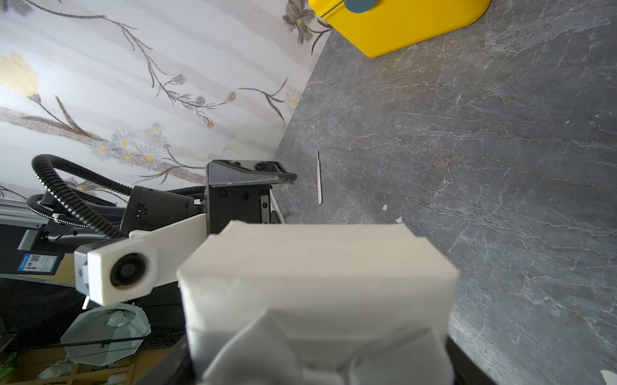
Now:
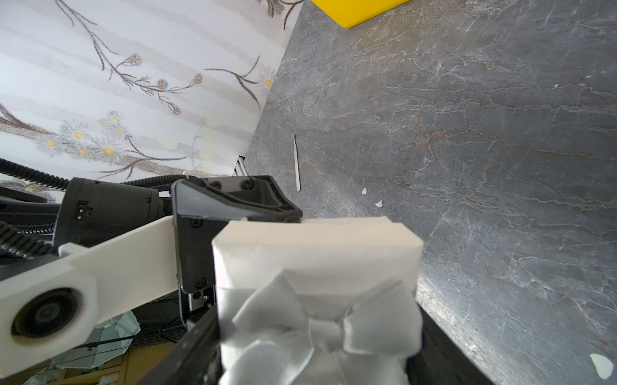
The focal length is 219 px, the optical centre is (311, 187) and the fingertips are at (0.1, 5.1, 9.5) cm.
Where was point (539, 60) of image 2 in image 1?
[551, 98]
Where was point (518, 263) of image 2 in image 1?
[532, 282]
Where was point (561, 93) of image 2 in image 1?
[572, 129]
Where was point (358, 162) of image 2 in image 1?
[379, 180]
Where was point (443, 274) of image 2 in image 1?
[460, 289]
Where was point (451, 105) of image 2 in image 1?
[469, 133]
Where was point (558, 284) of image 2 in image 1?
[570, 303]
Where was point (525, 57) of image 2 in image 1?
[539, 95]
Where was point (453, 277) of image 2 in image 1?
[470, 292]
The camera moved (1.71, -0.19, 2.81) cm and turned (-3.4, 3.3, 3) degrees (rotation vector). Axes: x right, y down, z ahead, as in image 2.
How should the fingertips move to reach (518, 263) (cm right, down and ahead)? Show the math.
In image 1: (532, 282)
Lens distortion: small, but non-square pixels can throw off triangulation
Estimated depth ≈ 16.9 cm
Right of the camera ≈ 16.1 cm
Down from the camera ≈ 5.6 cm
Offset = (right, down, depth) − fingertips = (16.1, 5.6, 16.9) − (0.1, 5.1, 9.5) = (16.0, 0.5, 7.4) cm
Between the fingers? no
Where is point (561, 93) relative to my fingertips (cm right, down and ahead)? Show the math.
In image 1: (572, 129)
Lens distortion: small
With the camera's turn undone = (572, 129) rotated by (3.4, -3.3, -3) degrees = (544, 106)
Parallax in x = 544 − 561 = -17 px
Pixels from centre = 544 − 311 = 233 px
Depth = (focal length × move right − pixels from centre × move ahead) ÷ parallax = (219 × 1.71 − 233 × 2.81) ÷ (-17) = (374.49 − 654.73) ÷ (-17) = -280.24 ÷ (-17) = 16.5 cm
Right of the camera ≈ 19.0 cm
Down from the camera ≈ -6.6 cm
Offset = (right, down, depth) − fingertips = (19.0, -6.6, 16.5) − (0.1, 5.1, 9.5) = (18.9, -11.7, 7.0) cm
Between the fingers? no
